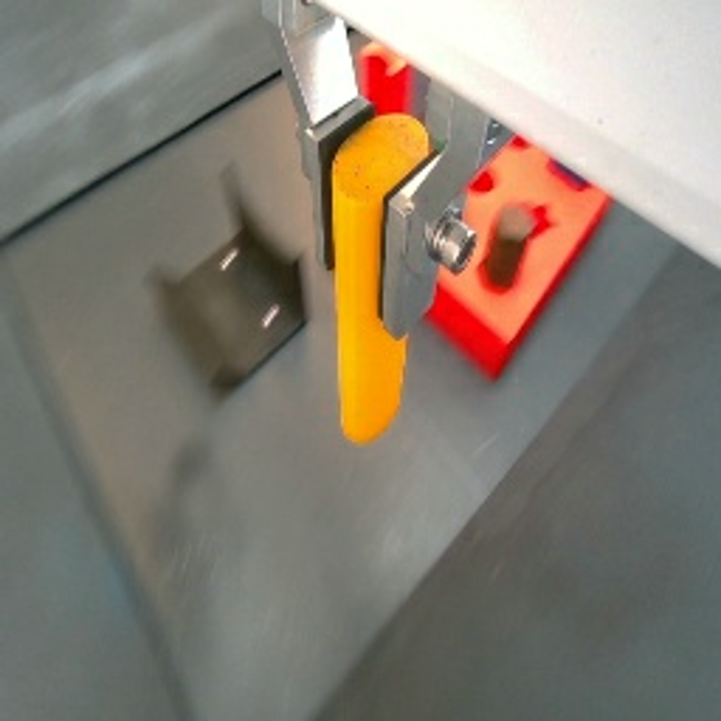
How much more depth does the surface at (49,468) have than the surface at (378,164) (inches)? 9.3 in
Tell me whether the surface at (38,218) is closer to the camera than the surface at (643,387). nope
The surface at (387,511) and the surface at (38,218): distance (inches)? 18.6 in
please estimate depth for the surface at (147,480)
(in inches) 14.9 in
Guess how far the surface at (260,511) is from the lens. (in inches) 14.5 in
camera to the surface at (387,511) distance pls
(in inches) 14.4 in
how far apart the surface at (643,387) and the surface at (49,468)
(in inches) 19.1 in
